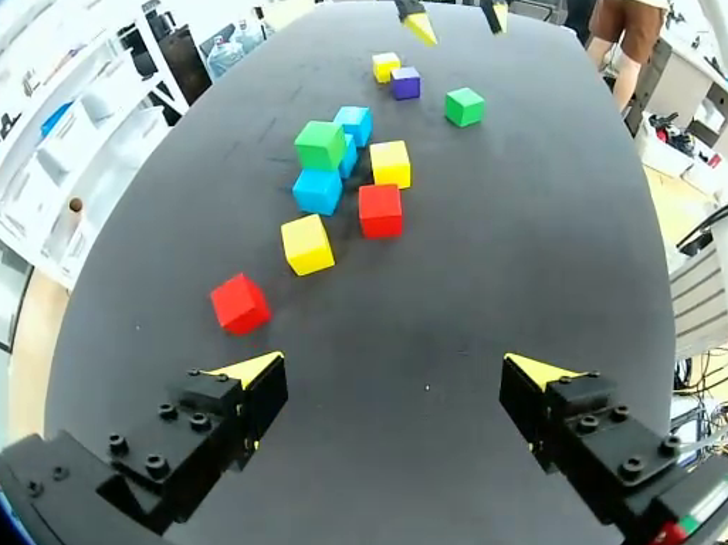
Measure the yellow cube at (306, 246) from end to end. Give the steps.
Real size ≈ 3.9 cm
Opposite edges: (298, 220), (314, 270)
Apparent size = √((314 - 298)² + (270 - 220)²) = 52 px
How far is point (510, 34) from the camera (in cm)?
44.6
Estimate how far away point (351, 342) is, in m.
0.199
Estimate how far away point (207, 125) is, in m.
0.343
